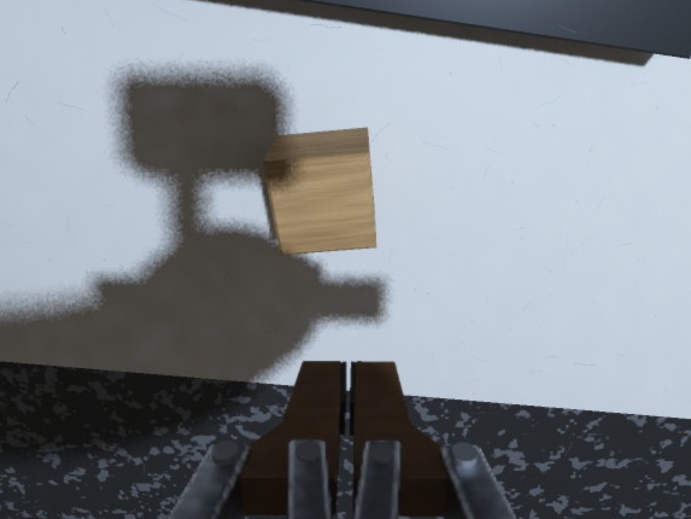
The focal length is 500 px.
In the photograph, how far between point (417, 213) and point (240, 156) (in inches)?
3.50

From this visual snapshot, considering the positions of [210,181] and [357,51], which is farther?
[210,181]

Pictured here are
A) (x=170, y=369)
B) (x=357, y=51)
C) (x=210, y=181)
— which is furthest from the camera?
(x=170, y=369)

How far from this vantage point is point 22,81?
0.724ft

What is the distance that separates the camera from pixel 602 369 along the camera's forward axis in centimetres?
28.9

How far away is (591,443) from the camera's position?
0.319 metres

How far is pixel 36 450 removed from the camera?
33.6cm

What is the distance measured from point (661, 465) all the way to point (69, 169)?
39.7 centimetres

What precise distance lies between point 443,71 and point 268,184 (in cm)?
9.0

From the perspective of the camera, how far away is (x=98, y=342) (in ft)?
0.950

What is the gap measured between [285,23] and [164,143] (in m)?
0.077

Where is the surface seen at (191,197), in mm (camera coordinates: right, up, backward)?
(-75, 30, -244)

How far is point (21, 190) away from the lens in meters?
0.245

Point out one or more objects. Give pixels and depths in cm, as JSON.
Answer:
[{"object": "block", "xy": [321, 191], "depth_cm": 19.7}]

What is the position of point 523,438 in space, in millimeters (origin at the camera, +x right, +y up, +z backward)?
(116, -116, -319)

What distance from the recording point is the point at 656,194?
0.236 meters

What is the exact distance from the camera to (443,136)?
0.742ft
